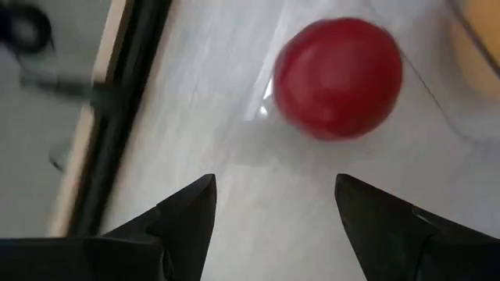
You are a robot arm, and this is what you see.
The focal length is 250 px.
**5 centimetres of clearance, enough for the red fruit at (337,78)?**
No.

